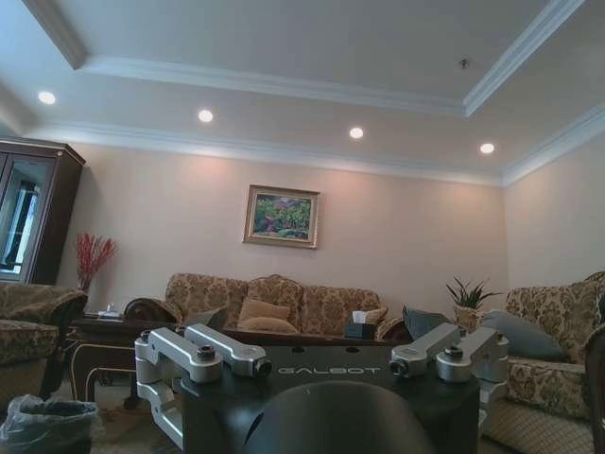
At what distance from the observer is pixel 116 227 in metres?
3.842

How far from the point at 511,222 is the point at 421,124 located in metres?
1.665

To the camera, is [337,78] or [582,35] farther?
[337,78]

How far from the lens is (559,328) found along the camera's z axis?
2280 millimetres

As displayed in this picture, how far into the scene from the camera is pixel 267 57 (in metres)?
3.013

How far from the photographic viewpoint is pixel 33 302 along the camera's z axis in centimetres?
217.5

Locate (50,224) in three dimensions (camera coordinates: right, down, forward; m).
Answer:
(-2.339, -0.050, 3.469)

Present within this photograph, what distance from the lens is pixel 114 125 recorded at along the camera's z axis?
13.312 ft

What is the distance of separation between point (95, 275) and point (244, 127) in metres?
2.145

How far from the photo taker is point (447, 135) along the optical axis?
12.321 ft

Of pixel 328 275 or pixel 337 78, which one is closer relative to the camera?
pixel 337 78

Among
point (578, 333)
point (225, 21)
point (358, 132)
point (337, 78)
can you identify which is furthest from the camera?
point (358, 132)

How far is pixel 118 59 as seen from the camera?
315.4 centimetres

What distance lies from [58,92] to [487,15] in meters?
3.733

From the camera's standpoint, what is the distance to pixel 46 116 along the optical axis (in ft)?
13.089

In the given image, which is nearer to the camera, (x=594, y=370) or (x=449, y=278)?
(x=594, y=370)

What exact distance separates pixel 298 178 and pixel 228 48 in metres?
1.613

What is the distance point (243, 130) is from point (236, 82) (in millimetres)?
758

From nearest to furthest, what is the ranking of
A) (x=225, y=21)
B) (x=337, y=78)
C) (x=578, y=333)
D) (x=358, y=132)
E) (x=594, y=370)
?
(x=594, y=370) → (x=578, y=333) → (x=225, y=21) → (x=337, y=78) → (x=358, y=132)

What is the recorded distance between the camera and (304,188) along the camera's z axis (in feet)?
13.644

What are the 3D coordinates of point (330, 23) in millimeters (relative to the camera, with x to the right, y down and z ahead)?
(232, -1470, 2609)

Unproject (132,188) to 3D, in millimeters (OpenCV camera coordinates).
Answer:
(-1775, -444, 3965)

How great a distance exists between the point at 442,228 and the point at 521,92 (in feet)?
5.373
